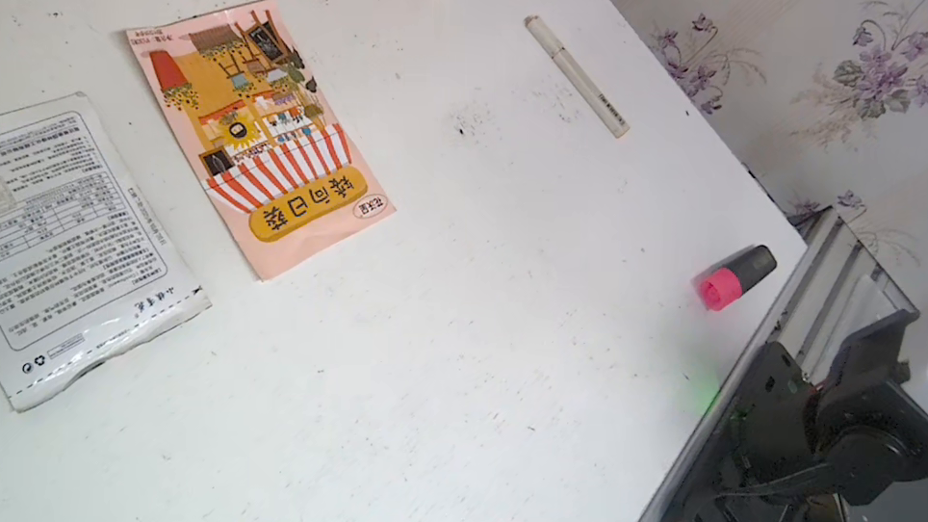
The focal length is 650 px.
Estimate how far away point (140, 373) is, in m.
0.341
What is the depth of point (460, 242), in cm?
46.4
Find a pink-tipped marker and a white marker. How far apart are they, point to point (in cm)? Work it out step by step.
Pink-tipped marker: at (740, 271), depth: about 56.7 cm
White marker: at (541, 30), depth: about 59.7 cm
Difference across the image: about 26.5 cm
Depth difference = 59.7 - 56.7 = 3.0 cm
Distance = sqrt(difference across the image^2 + depth difference^2) = sqrt(26.5^2 + 3.0^2) = 26.7 cm
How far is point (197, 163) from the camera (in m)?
0.404
